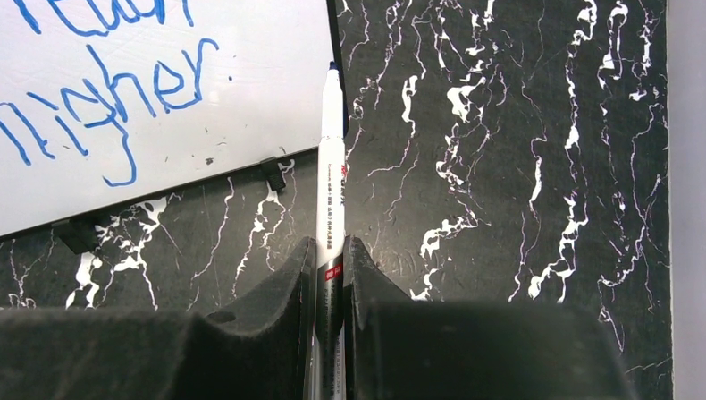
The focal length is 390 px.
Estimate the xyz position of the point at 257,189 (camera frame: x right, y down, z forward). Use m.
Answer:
(-0.084, -0.010, 0.343)

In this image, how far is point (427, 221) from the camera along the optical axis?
358 millimetres

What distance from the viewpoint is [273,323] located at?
69 mm

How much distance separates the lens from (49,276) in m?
0.305

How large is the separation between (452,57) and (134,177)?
1.050 ft

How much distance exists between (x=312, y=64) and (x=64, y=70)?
0.153 meters

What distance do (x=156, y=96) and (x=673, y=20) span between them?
568mm

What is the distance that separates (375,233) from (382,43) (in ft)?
0.643

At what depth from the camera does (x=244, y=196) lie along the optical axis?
341mm

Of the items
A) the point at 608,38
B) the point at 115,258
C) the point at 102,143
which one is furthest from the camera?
the point at 608,38

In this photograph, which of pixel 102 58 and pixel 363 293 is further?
pixel 102 58

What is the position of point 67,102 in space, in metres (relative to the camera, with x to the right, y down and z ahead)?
(-0.181, -0.062, 0.242)

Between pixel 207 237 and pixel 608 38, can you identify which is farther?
pixel 608 38

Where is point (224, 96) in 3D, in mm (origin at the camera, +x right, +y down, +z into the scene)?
(-90, -73, 272)

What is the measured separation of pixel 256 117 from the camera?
290 mm

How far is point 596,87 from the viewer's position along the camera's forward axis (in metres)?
0.419

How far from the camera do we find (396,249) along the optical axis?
34.8 centimetres

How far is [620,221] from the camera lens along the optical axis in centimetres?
38.5

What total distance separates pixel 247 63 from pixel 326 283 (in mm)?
190

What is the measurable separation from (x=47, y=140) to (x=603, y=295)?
0.471 metres

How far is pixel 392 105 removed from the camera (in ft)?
1.250

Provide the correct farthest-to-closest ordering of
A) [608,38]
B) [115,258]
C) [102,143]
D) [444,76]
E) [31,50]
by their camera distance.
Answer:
1. [608,38]
2. [444,76]
3. [115,258]
4. [102,143]
5. [31,50]

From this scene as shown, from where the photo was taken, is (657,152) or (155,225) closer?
(155,225)
